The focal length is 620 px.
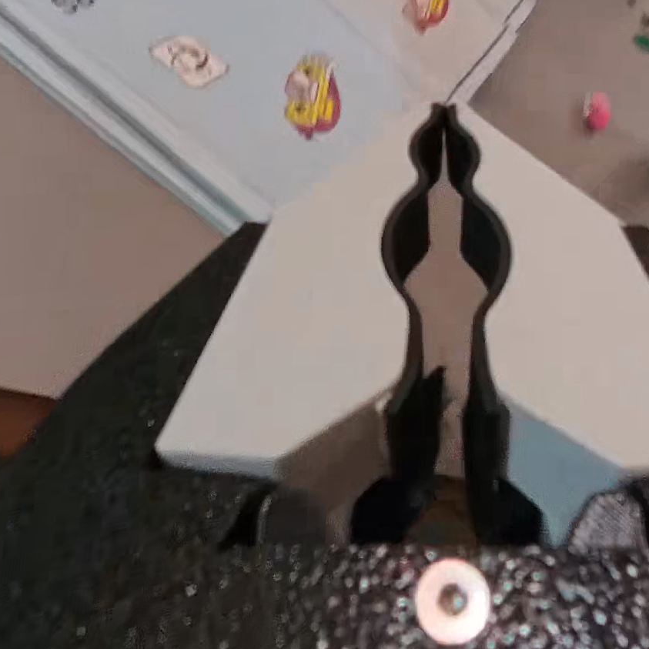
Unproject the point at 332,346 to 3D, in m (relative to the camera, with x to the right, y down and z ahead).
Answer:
(0.002, 0.002, 0.080)

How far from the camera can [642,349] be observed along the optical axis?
0.239ft

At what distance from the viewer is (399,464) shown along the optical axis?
15.3 centimetres

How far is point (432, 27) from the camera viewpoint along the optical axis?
0.229 m

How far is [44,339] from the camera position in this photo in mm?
128

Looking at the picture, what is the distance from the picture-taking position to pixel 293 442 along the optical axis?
72 mm

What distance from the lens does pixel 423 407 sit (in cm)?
16.1

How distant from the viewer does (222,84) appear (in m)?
0.168

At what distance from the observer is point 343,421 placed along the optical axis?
7.3cm

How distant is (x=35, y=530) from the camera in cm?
7.0

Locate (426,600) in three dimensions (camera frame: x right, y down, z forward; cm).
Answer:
(0.9, 2.2, 5.7)
